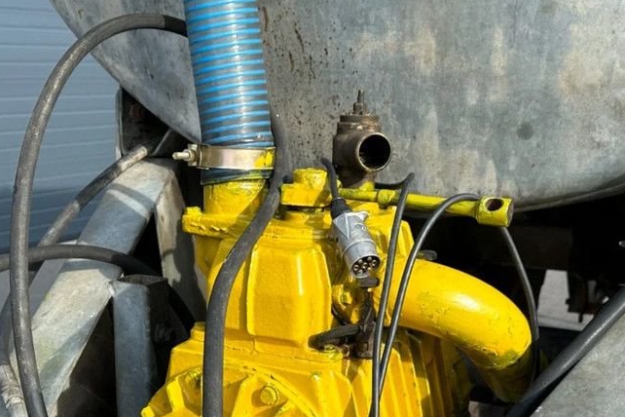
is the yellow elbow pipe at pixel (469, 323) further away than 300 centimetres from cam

No

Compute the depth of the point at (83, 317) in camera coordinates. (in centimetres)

Depth: 200.4 centimetres.

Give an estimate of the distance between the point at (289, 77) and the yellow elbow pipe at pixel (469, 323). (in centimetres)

Roughly 51.4 centimetres.

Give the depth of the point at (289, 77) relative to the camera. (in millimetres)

Around 2041 millimetres.

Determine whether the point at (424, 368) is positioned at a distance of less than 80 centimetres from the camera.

No

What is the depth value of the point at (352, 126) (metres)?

1.811 metres or so.

